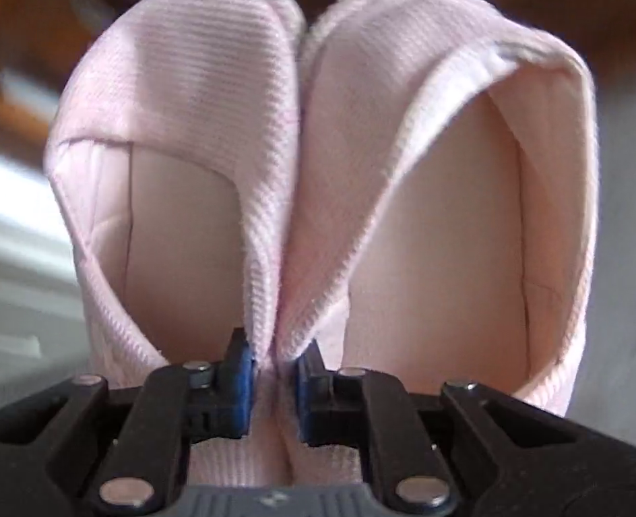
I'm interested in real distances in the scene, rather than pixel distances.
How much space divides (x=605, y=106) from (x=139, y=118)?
54.9 centimetres

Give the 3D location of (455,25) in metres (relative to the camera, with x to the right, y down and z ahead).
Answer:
(0.035, -0.056, 0.113)

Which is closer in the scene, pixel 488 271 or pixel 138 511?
pixel 138 511

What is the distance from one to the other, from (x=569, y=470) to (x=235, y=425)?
2.42 inches

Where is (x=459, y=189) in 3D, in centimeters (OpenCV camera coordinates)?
(4.4, -2.1, 15.4)

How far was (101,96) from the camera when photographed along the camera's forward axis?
0.450ft

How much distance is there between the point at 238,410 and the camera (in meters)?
0.095

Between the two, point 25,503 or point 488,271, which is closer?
point 25,503

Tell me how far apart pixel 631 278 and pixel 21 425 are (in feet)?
1.781

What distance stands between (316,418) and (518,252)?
8.9 cm

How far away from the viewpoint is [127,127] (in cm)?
14.2

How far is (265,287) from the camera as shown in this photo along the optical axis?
0.114 m

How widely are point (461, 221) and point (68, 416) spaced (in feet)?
0.407

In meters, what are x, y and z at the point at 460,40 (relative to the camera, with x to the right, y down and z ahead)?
(0.035, -0.052, 0.112)

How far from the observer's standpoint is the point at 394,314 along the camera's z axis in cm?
15.8

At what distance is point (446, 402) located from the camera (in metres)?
0.086

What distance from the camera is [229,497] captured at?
0.057 m

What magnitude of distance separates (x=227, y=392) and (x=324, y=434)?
0.068 feet

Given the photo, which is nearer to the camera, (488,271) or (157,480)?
(157,480)

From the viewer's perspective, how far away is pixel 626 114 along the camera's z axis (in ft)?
1.610

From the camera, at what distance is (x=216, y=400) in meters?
0.094
